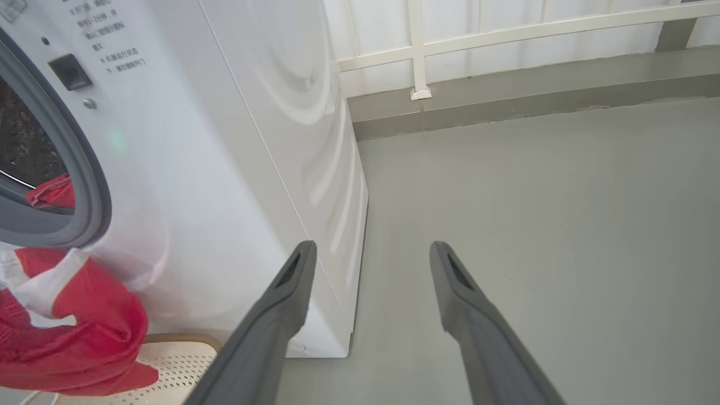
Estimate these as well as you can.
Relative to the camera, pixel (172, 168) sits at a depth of 0.233 m.
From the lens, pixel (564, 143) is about 0.850 m away.
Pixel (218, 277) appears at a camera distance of 0.327 m.
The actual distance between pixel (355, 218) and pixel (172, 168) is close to 0.420 m.
